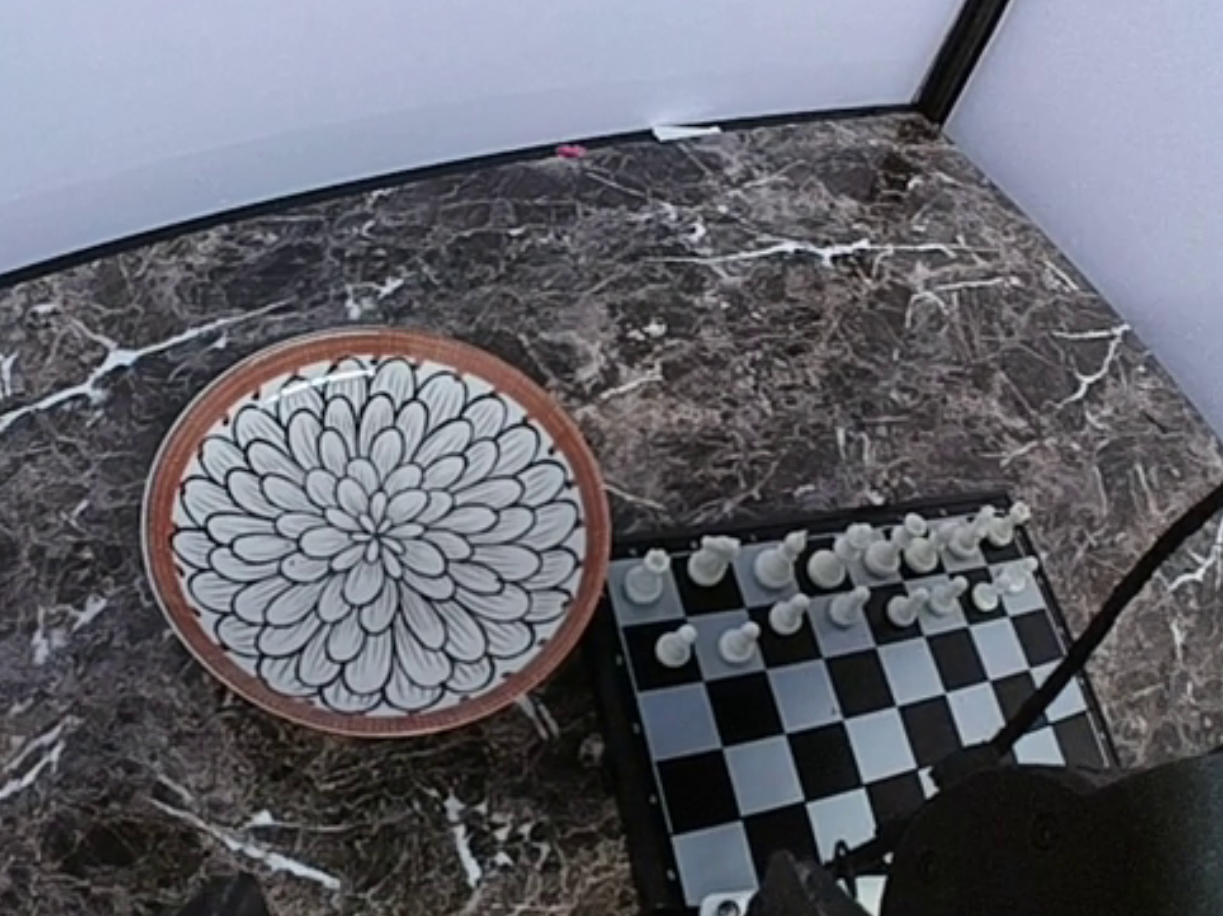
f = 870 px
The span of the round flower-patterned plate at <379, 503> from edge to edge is 8.0 inches.
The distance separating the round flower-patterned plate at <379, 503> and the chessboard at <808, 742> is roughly 8.9 inches.
